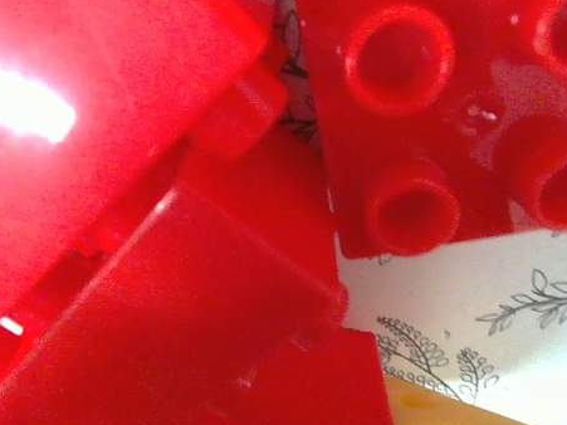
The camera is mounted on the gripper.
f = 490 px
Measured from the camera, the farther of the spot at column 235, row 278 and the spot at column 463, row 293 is the spot at column 463, row 293.
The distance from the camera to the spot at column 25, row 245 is 0.043 m.
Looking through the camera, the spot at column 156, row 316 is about 0.048 m away.
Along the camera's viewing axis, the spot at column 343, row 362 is 0.077 m out.
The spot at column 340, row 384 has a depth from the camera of 0.074 m.
